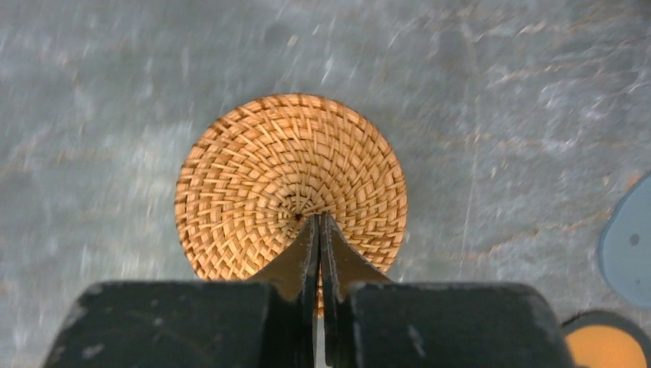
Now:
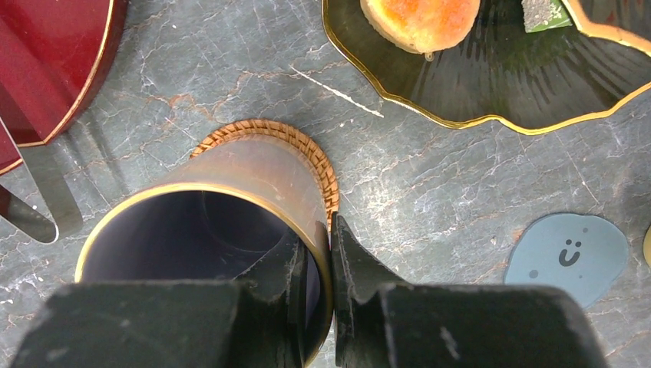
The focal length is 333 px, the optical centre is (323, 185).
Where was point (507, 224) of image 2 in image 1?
[625, 163]
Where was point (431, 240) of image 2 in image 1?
[542, 149]
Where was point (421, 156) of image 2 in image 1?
[570, 33]
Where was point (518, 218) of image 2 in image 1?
[639, 160]
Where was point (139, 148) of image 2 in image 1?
out of view
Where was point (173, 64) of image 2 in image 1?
out of view
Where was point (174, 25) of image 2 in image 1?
out of view
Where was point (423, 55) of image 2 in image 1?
out of view
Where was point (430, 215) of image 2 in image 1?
[552, 116]
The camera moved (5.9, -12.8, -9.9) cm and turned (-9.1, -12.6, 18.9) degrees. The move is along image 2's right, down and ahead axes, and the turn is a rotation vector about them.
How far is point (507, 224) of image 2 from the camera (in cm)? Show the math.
In image 1: (625, 163)
Lens distortion: small
With the camera's turn undone = (625, 163) rotated by (9.1, 12.6, -18.9) degrees = (774, -52)
Parallax in y = -52 − 224 = -276 px
Pixels from centre = -52 − 185 = -237 px
Depth = (focal length × move down − pixels from centre × move ahead) ÷ parallax = (333 × (-12.8) − (-237) × (-9.9)) ÷ (-276) = (-4262.4 − 2346.3) ÷ (-276) = -6608.7 ÷ (-276) = 23.9 cm
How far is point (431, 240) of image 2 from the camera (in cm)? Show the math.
In image 1: (542, 149)
Lens distortion: small
With the camera's turn undone = (542, 149) rotated by (9.1, 12.6, -18.9) degrees = (641, -21)
Parallax in y = -21 − 240 = -261 px
Pixels from centre = -21 − 185 = -206 px
Depth = (focal length × move down − pixels from centre × move ahead) ÷ parallax = (333 × (-12.8) − (-206) × (-9.9)) ÷ (-261) = (-4262.4 − 2039.4) ÷ (-261) = -6301.8 ÷ (-261) = 24.1 cm
